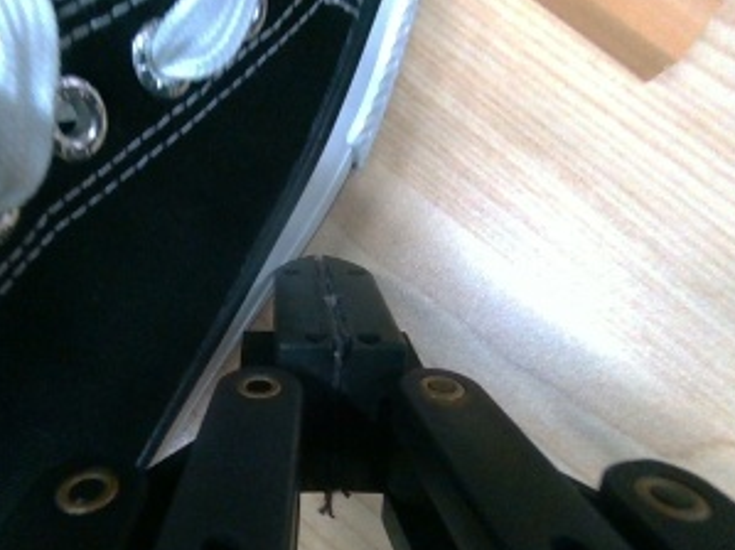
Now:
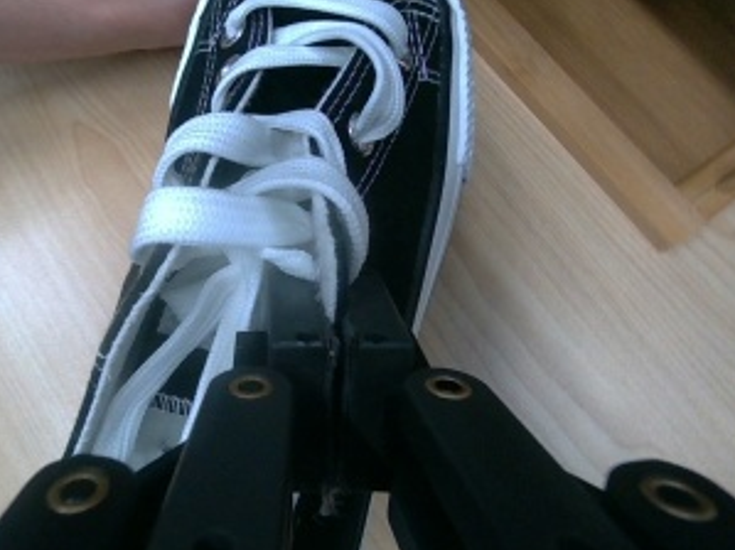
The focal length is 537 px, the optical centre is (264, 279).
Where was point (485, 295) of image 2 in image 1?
[364, 245]
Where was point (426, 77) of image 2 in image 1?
moved
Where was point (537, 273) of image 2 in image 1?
[447, 177]
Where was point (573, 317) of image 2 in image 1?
[531, 241]
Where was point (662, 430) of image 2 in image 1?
[727, 403]
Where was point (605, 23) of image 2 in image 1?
out of view
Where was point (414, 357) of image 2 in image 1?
on the gripper
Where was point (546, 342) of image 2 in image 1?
[495, 301]
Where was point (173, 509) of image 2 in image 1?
on the gripper
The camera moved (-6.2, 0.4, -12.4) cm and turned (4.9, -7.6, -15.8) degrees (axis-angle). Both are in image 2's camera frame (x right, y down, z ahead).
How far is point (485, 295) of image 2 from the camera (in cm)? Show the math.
In image 1: (364, 245)
Lens distortion: small
With the camera's turn undone = (364, 245) rotated by (-4.9, 7.6, 15.8) degrees = (439, 330)
Disparity in x = 439 - 485 = -46 px
Pixels from centre = 439 - 264 = 175 px
Depth = (focal length * move right - pixels from centre * move ahead) / disparity = (537 * (-6.2) - 175 * (-12.4)) / (-46) = (-3329.4 - (-2170)) / (-46) = -1159.4 / (-46) = 25.2 cm
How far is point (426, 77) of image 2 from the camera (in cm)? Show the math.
In image 1: it moved, so can't triangulate
Depth ~ 13.1 cm
